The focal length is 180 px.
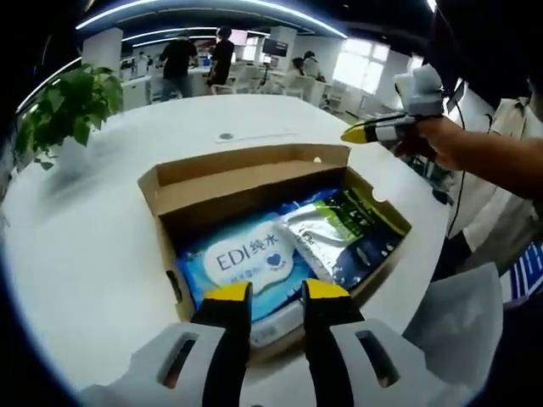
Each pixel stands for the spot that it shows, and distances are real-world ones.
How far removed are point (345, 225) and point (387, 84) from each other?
520.7cm

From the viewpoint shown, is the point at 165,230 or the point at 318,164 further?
the point at 318,164

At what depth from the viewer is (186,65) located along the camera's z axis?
1.743 metres

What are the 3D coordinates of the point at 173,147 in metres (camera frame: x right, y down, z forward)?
(-0.274, -0.144, 0.396)

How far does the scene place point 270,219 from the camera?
0.751ft

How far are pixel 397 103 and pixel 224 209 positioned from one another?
5.077 meters

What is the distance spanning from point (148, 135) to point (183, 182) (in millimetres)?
335

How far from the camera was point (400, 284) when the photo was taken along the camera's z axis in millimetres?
236

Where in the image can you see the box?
(254, 182)

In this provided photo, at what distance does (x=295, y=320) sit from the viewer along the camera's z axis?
0.517 feet

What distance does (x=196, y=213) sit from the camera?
179 mm

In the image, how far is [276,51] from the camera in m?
2.704

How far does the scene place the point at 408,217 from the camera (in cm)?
37.4

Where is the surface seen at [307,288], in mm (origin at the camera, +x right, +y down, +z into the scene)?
(17, 50, 95)

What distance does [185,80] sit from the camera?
1.917 m

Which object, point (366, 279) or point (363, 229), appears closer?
point (366, 279)

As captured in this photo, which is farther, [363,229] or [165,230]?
[363,229]

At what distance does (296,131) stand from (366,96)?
474.7 cm
